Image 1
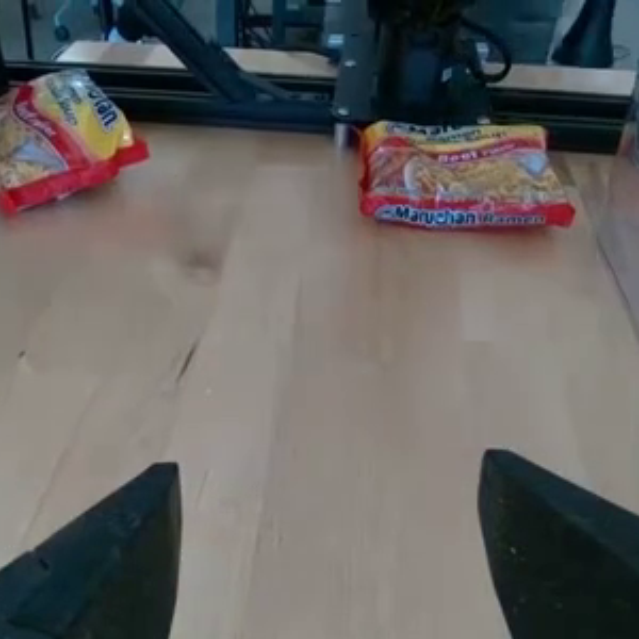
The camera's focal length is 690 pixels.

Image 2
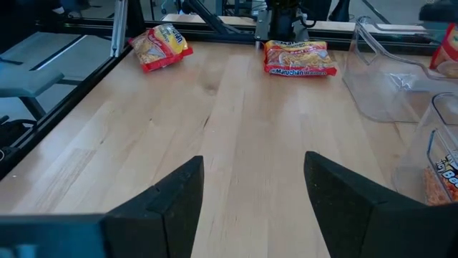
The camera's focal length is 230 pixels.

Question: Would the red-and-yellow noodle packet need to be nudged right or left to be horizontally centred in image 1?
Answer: left

